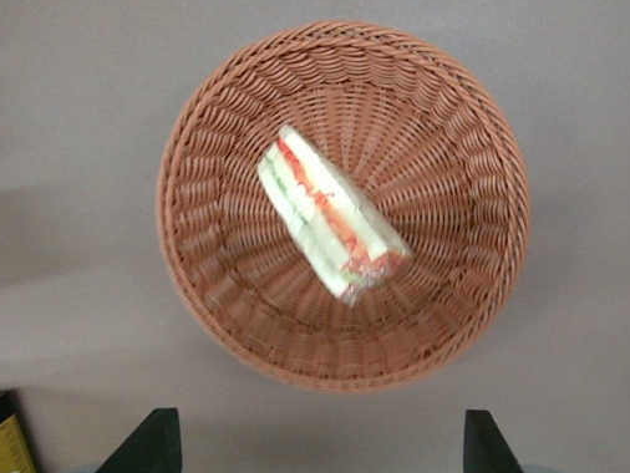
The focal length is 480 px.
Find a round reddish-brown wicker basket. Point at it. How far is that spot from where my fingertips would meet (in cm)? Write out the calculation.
Where the fingertips would meet: at (326, 416), depth ≈ 16.3 cm
Round reddish-brown wicker basket: at (433, 168), depth ≈ 40.5 cm
Ahead = object depth - fingertip depth = 40.5 - 16.3 = 24.2 cm
Right of the fingertips ≈ 7.2 cm
Down from the fingertips ≈ -13.0 cm
Distance = sqrt(ahead^2 + right^2 + down^2) = sqrt(24.2^2 + 7.2^2 + (-13.0)^2) = 28.4 cm
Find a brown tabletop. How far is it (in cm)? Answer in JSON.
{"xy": [85, 80], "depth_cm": 41.0}
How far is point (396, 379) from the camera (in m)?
0.411
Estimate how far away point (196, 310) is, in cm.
40.4
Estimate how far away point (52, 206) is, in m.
0.441
